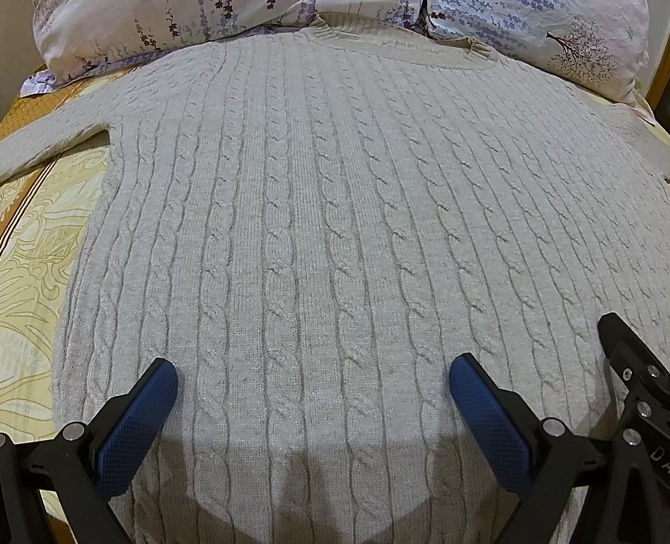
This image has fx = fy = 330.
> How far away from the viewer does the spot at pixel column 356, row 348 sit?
4.5 inches or so.
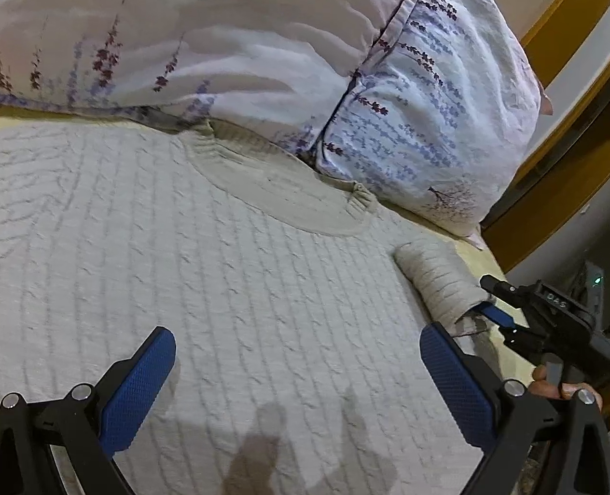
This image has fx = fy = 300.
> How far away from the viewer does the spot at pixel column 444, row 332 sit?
3.7 inches or so.
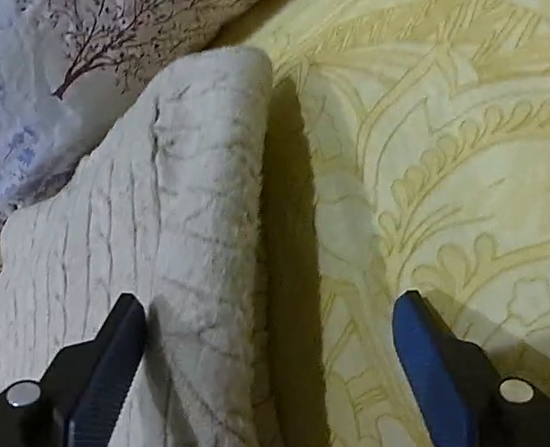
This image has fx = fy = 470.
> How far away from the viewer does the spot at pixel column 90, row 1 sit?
6.9 inches or so.
